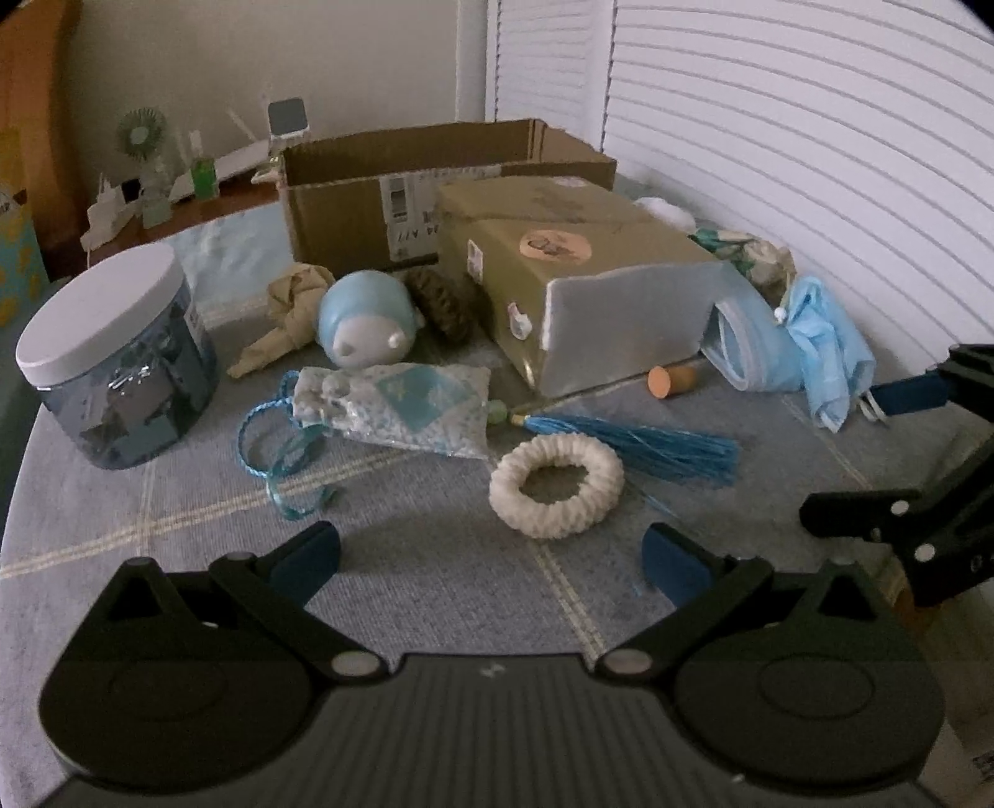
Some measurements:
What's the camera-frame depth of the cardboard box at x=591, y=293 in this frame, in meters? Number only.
0.167

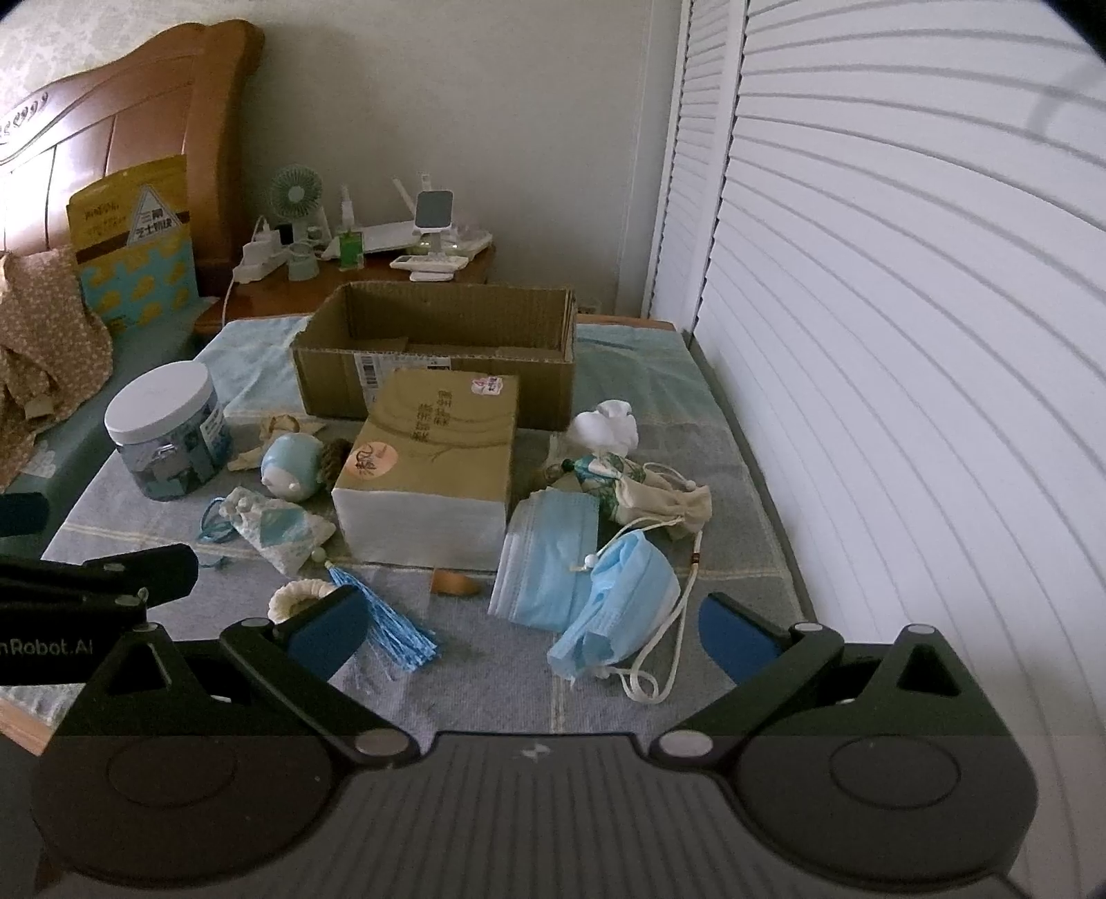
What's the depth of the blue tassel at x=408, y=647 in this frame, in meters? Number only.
0.251

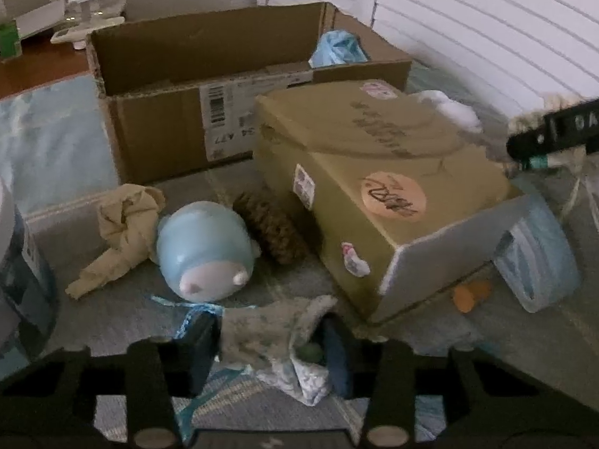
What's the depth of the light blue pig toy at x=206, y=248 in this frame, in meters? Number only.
0.170

